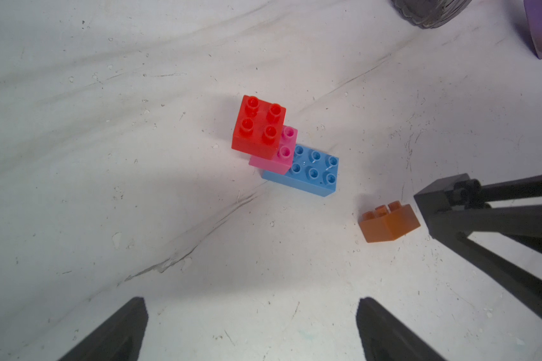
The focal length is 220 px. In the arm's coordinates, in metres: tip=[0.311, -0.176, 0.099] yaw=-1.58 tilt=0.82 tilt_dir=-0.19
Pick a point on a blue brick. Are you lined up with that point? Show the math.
Blue brick: pixel (311, 174)
Spot straight below the gripper: (235, 292)
Error right in the image ≈ 0.061 m
Error up in the image ≈ 0.088 m
Image right, in the arm's axes = (cos(yaw), sin(yaw)) = (cos(-1.58), sin(-1.58)) = (-0.009, -1.000)
Image up, in the arm's axes = (-sin(yaw), cos(yaw)) = (1.000, -0.009)
Move = error right × image right + error up × image up = 0.061 × (-0.009, -1.000) + 0.088 × (1.000, -0.009) = (0.087, -0.062) m
Goal = tip + move = (0.311, -0.176) + (0.087, -0.062) = (0.398, -0.238) m
Length of the move = √(0.087² + (-0.062)²) = 0.107 m
Lined up (within 0.02 m)? 0.107 ≥ 0.02, so no
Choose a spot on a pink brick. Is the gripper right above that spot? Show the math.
Pink brick: pixel (277, 165)
Spot straight below the gripper: (235, 292)
Error right in the image ≈ 0.026 m
Error up in the image ≈ 0.086 m
Image right, in the arm's axes = (cos(yaw), sin(yaw)) = (cos(-1.58), sin(-1.58)) = (-0.009, -1.000)
Image up, in the arm's axes = (-sin(yaw), cos(yaw)) = (1.000, -0.009)
Move = error right × image right + error up × image up = 0.026 × (-0.009, -1.000) + 0.086 × (1.000, -0.009) = (0.086, -0.027) m
Goal = tip + move = (0.311, -0.176) + (0.086, -0.027) = (0.397, -0.203) m
Length of the move = √(0.086² + (-0.027)²) = 0.090 m
Lined up (within 0.02 m)? 0.090 ≥ 0.02, so no
